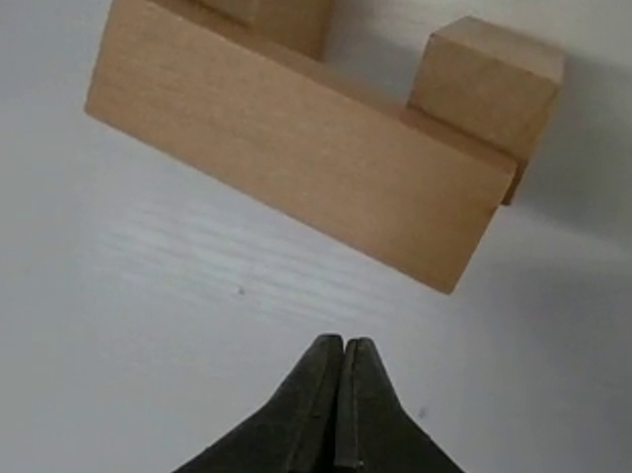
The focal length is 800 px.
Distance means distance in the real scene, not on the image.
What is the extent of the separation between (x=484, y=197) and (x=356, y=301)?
8.6 cm

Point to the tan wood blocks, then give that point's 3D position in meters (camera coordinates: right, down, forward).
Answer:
(318, 139), at (0.001, -0.017, 0.137)

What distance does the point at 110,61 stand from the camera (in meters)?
0.143

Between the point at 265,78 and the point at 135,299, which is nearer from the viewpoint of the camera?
the point at 265,78

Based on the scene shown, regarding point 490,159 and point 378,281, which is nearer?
point 490,159

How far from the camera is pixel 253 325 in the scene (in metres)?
0.225

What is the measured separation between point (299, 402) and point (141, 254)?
0.429 feet

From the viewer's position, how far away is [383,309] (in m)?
0.211

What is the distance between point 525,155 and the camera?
0.455ft

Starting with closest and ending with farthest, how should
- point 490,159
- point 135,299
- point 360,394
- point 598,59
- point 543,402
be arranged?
point 360,394 < point 490,159 < point 598,59 < point 543,402 < point 135,299

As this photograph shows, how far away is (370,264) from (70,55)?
0.097m

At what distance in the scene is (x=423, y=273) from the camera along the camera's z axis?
0.138 m

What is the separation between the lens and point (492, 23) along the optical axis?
0.180m

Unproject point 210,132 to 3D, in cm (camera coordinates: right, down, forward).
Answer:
(-1.8, -1.8, 14.2)

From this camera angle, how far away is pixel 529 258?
0.194 metres

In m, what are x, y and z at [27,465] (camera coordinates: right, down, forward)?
(-0.095, 0.076, 0.268)

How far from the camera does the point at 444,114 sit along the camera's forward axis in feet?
0.463

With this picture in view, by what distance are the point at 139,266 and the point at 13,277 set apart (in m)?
0.043
